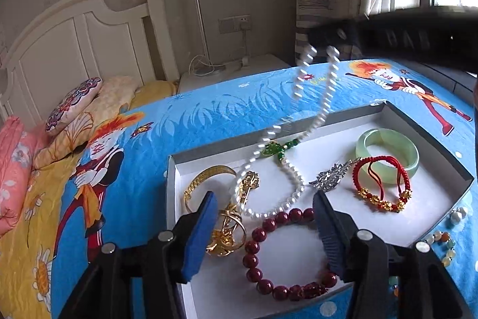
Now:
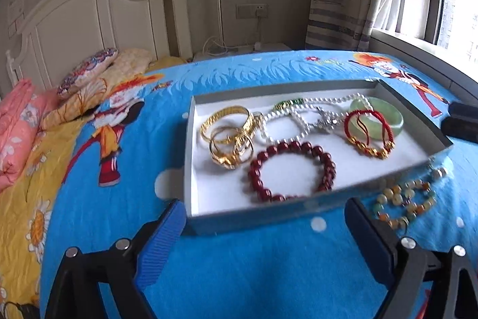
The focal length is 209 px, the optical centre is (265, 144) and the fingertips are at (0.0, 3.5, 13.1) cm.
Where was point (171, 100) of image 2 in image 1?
[151, 151]
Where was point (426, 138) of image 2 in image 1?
[445, 173]
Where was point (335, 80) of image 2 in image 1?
[336, 110]
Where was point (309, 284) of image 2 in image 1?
out of view
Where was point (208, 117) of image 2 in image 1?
[191, 179]
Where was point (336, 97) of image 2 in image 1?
[338, 132]
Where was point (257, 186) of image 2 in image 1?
[255, 277]
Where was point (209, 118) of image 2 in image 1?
[193, 180]
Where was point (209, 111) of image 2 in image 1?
[192, 169]
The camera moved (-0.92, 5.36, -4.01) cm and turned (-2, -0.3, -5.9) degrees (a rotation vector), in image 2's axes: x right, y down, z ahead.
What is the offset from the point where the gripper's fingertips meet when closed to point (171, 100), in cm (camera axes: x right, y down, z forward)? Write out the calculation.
Same point in image 1: (151, 151)
Lens distortion: too large to triangulate
Depth by eye ≈ 30.3 cm
Right of the camera ≈ -15.0 cm
Down from the camera ≈ -7.0 cm
From the fingertips = (right, down, depth) - fingertips = (-15.0, -7.0, 30.3) - (0.0, 3.5, 13.1) = (-15.0, -10.5, 17.2) cm
Is that point where the fingertips would close? no
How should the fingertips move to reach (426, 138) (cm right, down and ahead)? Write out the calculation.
Same point in image 1: (445, 173)
Lens distortion: too large to triangulate
Depth by eye ≈ 21.6 cm
Right of the camera ≈ 21.3 cm
Down from the camera ≈ -0.8 cm
From the fingertips = (right, down, depth) - fingertips = (21.3, -0.8, 21.6) - (0.0, 3.5, 13.1) = (21.3, -4.3, 8.5) cm
Is that point where the fingertips would close? no
